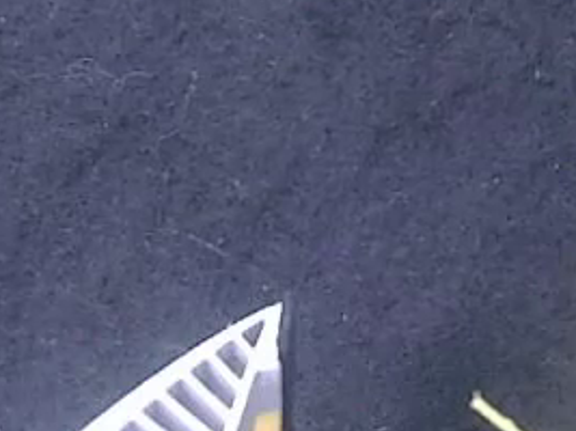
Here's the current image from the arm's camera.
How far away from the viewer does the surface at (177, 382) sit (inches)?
The surface at (177, 382) sits about 4.4in away.
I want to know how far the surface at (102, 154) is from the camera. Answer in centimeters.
Its depth is about 17.5cm.
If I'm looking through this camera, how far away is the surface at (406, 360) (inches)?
It's about 6.4in away.
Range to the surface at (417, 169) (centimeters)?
I'd estimate 16.9cm.
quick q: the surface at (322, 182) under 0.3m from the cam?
Yep.
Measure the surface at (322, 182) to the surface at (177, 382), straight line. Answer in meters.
They're about 0.065m apart.
